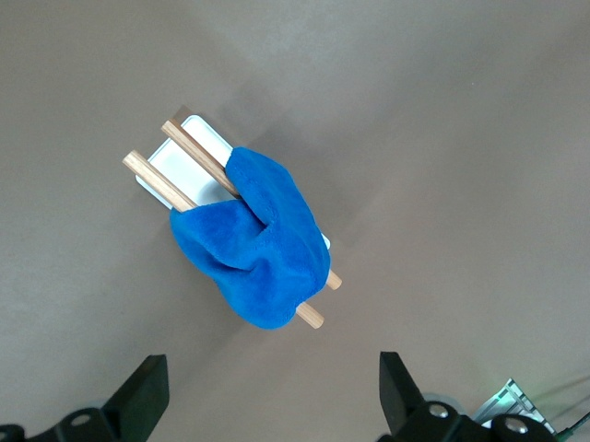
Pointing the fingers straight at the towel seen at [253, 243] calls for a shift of 2.5 centimetres to the left and 3.6 centimetres up.
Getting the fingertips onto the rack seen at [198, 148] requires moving 8.1 centimetres to the left, 11.7 centimetres up and 17.3 centimetres forward.
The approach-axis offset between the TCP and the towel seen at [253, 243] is 12.6 centimetres.
